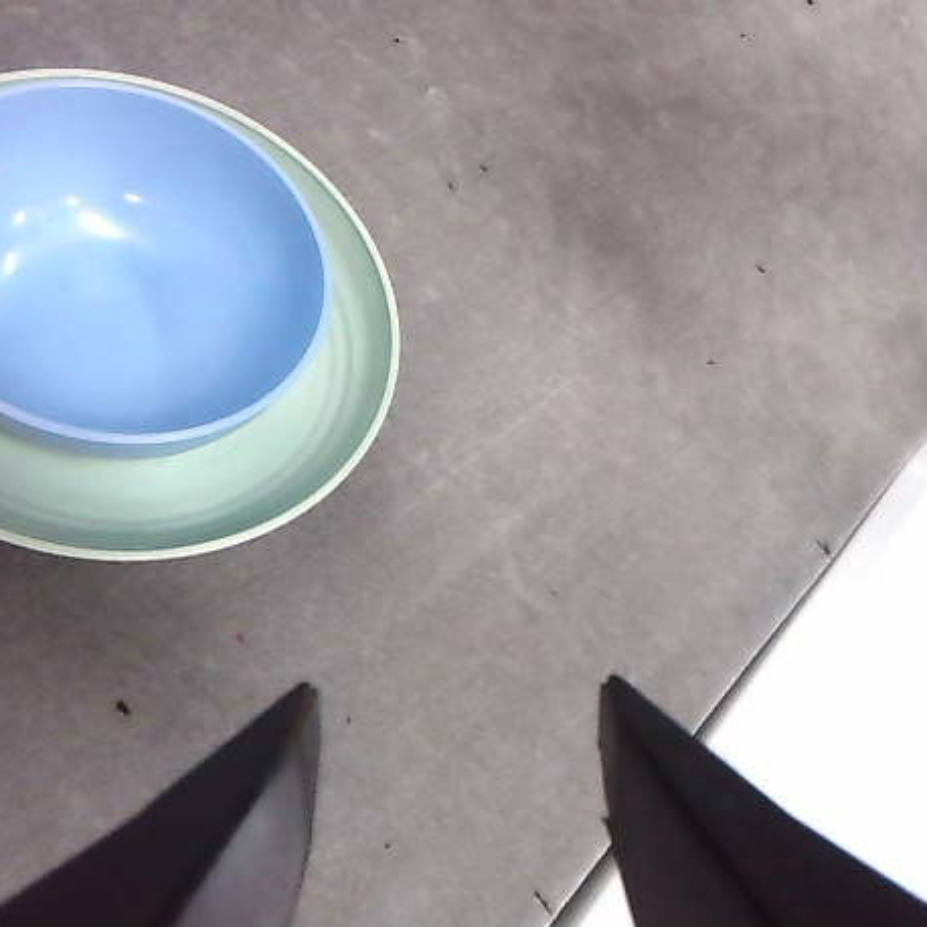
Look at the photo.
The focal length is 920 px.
Input: Along the line the hand is pointing, how far ahead of the fingertips does the green plate located at x=31, y=494 lie? Tell me briefly.
Output: Approximately 0.171 m.
Input: Please tell me if, in the camera image, the end effector must shift up or down to be aimed at the blue bowl located at x=98, y=262. Answer in a sentence.
Output: Go up.
Input: With respect to the gripper, is the blue bowl located at x=98, y=262 located on the left or on the right? Answer in a sentence.
Output: I'd say left.
Input: How much do the fingers need to go left or right to get in line with the green plate located at x=31, y=494? Reply in plain English.
Output: For the green plate located at x=31, y=494: 0.139 m to the left.
Input: From the fingertips, how far forward (along the gripper axis) is the blue bowl located at x=98, y=262? Tell me briefly.
Output: Close to 0.250 m.
